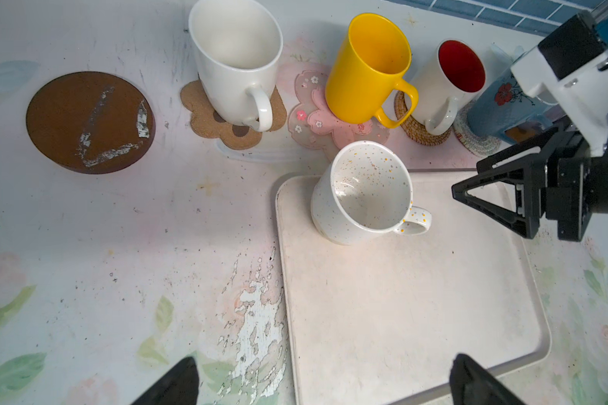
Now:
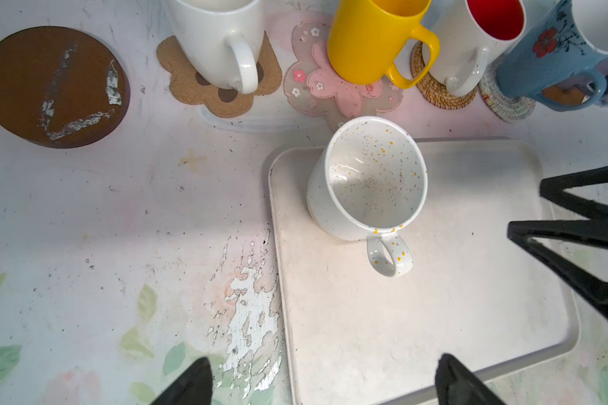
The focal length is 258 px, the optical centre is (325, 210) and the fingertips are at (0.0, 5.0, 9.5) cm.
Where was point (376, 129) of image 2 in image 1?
[371, 151]
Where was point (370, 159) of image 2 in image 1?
[365, 178]
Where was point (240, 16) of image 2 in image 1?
[261, 72]
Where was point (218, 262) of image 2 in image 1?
[229, 276]
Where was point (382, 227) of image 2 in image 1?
[379, 229]
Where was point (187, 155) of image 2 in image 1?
[204, 181]
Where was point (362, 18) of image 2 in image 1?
[355, 71]
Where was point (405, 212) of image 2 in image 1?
[396, 217]
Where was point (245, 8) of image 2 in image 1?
[265, 67]
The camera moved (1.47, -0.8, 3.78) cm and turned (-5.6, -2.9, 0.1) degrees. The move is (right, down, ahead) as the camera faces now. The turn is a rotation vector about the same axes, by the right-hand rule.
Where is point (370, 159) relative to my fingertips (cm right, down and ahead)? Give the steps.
In image 1: (365, 178)
Lens distortion: small
With the camera's turn undone = (365, 178) rotated by (5.6, 2.9, -0.1) degrees = (379, 151)
Disparity in x = 379 − 370 = 9 px, too small to triangulate
Depth by eye ≈ 27.4 cm
Right of the camera ≈ 4.8 cm
Down from the camera ≈ -5.0 cm
Offset = (right, down, depth) − fingertips = (4.8, -5.0, 27.4) − (0.0, 5.0, 9.5) = (4.8, -10.0, 17.9) cm
If I closed now, would that point be between the fingertips? no
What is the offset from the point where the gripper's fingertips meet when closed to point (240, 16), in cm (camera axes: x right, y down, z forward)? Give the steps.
In image 1: (261, 72)
Lens distortion: small
With the camera's turn undone = (261, 72) rotated by (5.6, 2.9, -0.1) degrees = (271, 40)
Disparity in x = 271 − 240 = 31 px
Pixels from centre = 271 − 325 = -54 px
Depth = (focal length × move right − pixels from centre × move ahead) / disparity = (258 × 1.47 − (-54) × 3.78) / 31 = (379.26 − (-204.12)) / 31 = 583.38 / 31 = 18.8 cm
Right of the camera ≈ -6.2 cm
Down from the camera ≈ -13.2 cm
Offset = (right, down, depth) − fingertips = (-6.2, -13.2, 18.8) − (0.0, 5.0, 9.5) = (-6.2, -18.2, 9.3) cm
If I closed now, would that point be between the fingertips? no
